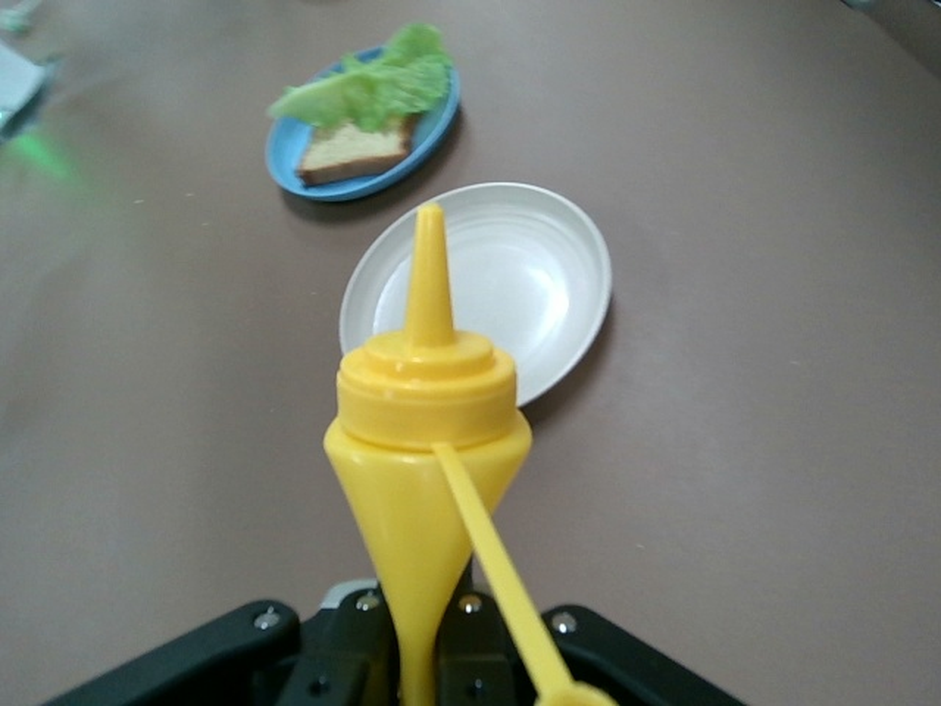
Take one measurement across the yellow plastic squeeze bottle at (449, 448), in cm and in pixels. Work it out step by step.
Physical size: about 4.1 cm
Edges: (339, 481), (528, 425)
Size in the image = sqrt((528 - 339)^2 + (481 - 425)^2) = 197 px
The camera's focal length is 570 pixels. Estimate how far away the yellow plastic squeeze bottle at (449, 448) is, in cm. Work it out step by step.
Depth = focal length * physical size / size in the image = 570 * 4.1 / 197 = 11.9 cm
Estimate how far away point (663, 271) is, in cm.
39.0
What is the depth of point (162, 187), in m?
0.639
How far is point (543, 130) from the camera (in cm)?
48.9
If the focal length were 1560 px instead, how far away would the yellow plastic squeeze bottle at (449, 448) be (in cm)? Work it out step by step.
Depth = focal length * physical size / size in the image = 1560 * 4.1 / 197 = 32.5 cm
